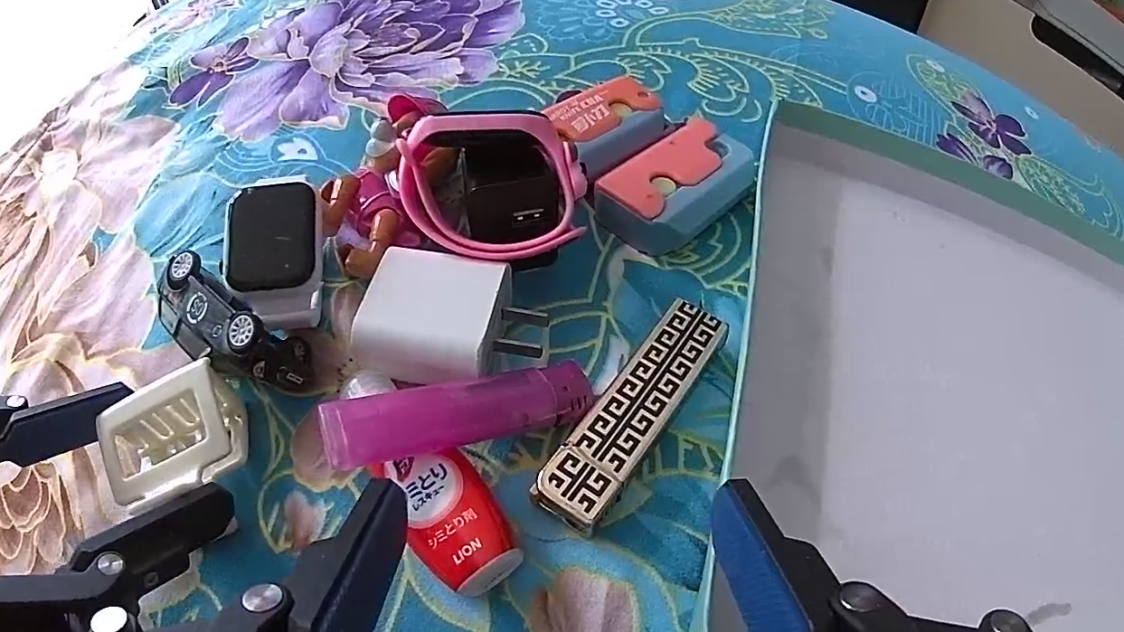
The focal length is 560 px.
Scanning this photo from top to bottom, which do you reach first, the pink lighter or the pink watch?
The pink watch.

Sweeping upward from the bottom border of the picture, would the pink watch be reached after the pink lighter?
Yes.

